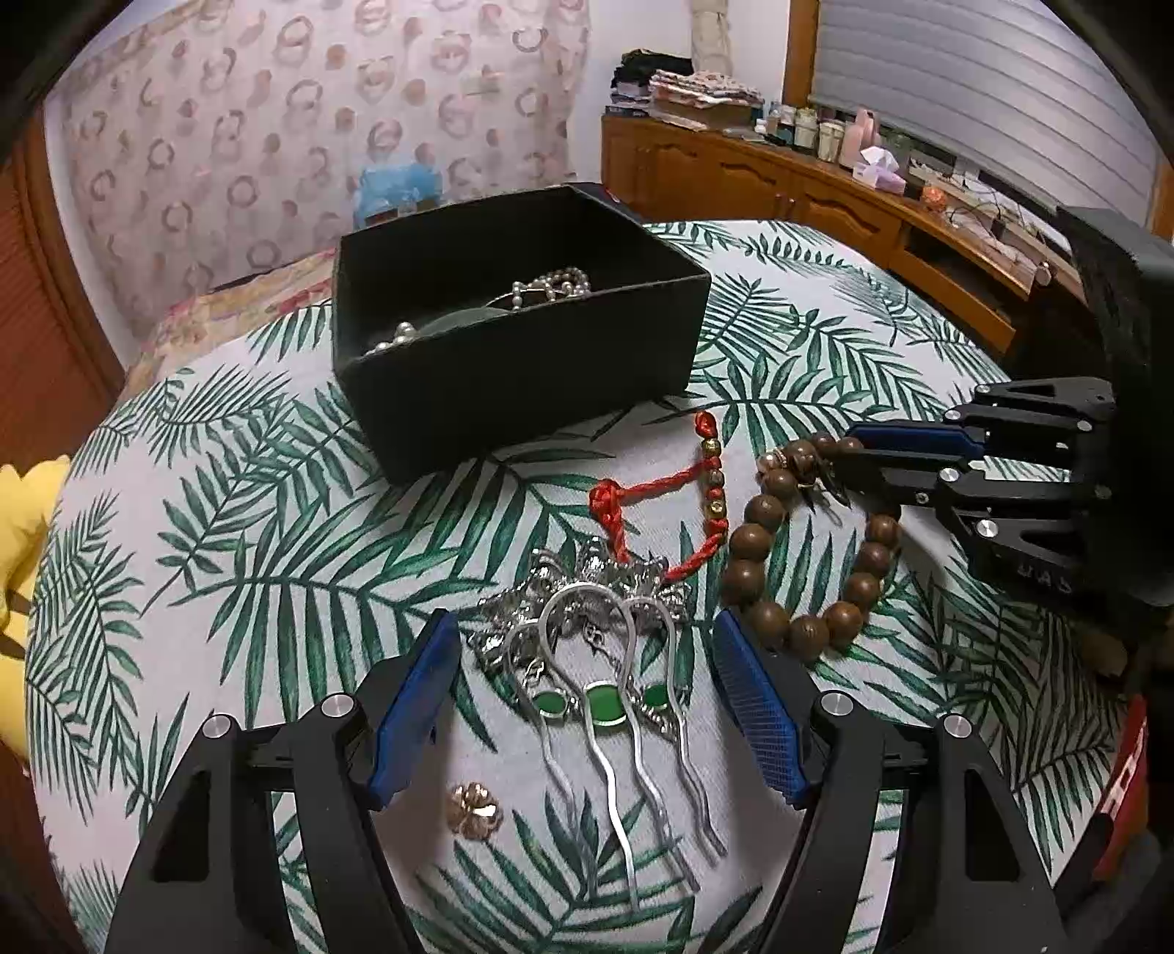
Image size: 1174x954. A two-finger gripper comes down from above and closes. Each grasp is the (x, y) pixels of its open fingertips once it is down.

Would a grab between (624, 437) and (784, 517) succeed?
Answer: No

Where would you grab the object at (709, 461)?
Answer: [[673, 469], [733, 473]]

